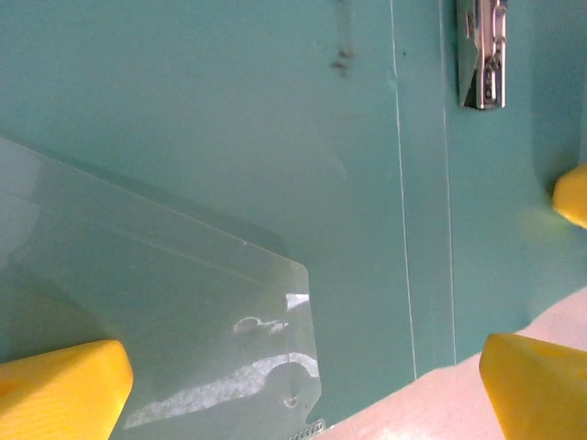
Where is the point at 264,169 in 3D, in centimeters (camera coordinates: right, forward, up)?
(-0.8, 10.3, 1.4)

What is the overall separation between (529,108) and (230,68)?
0.453ft

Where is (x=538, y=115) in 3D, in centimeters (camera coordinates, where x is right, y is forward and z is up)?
(11.2, 16.3, 4.7)

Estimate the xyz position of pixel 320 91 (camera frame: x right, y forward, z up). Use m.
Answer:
(0.008, 0.108, 0.039)

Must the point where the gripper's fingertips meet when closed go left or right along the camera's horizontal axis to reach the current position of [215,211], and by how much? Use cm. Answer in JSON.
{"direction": "left", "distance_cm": 2.3}

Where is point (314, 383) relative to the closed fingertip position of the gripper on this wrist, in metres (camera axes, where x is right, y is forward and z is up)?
(0.005, 0.027, -0.020)

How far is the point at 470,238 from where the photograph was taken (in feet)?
0.493

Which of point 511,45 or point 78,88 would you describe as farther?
point 511,45

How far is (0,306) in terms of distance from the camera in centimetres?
7.7

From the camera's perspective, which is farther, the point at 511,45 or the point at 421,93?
the point at 511,45

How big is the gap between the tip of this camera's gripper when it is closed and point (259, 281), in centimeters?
2.4

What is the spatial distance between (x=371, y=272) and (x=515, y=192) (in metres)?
0.087

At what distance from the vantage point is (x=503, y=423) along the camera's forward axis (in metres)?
0.086

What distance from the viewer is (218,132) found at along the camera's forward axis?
0.312ft

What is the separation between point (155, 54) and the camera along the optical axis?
8.6cm

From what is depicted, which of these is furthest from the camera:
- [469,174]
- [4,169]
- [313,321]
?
[469,174]

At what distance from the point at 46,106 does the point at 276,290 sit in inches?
2.90

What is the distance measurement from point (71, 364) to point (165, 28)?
7.9cm

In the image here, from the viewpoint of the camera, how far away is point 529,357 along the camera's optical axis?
0.076m

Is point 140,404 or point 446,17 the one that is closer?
point 140,404

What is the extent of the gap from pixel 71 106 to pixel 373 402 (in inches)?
5.35

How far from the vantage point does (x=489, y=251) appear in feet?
0.517

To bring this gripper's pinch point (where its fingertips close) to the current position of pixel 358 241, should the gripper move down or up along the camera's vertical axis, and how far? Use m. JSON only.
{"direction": "up", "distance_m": 0.027}

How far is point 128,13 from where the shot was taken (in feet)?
0.270

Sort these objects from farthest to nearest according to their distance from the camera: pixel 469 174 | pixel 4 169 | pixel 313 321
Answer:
pixel 469 174 → pixel 313 321 → pixel 4 169

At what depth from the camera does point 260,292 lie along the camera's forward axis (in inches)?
4.20
